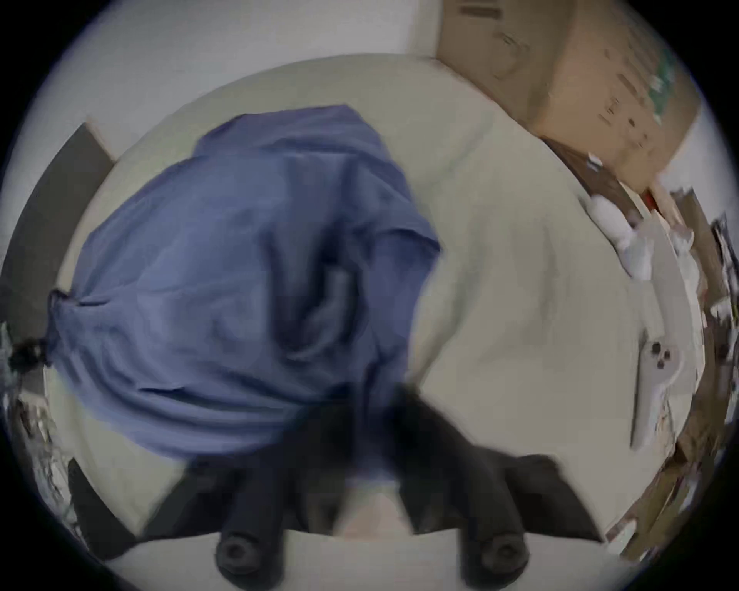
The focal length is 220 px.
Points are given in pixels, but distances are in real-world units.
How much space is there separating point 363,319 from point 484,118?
0.326 m

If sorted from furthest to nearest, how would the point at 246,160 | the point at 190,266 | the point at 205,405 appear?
the point at 246,160 > the point at 190,266 > the point at 205,405

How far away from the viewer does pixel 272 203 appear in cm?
13.4

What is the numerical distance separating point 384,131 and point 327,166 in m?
0.090

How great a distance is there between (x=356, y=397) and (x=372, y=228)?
0.092 m

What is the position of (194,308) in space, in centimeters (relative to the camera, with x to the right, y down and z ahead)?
(-11.6, 0.8, 11.4)

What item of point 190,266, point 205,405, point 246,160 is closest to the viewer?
point 205,405

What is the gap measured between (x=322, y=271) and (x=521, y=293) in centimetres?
12.6

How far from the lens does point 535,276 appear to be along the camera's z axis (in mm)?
125

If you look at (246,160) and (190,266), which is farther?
(246,160)

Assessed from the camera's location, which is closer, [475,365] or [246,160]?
[475,365]

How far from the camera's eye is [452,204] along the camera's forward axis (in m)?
0.143

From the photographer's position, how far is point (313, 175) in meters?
0.140

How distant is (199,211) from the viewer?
0.136 meters

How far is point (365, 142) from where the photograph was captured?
15.6 centimetres

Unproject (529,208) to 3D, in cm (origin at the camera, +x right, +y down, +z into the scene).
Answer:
(13.9, -7.6, 14.7)

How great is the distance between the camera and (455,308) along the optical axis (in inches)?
4.62

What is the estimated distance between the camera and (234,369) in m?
0.106

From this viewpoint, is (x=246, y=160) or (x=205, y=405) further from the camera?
(x=246, y=160)

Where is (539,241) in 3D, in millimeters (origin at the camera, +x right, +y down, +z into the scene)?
(135, -43, 136)

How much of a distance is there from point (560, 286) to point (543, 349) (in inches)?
2.16

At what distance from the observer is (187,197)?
0.457 feet
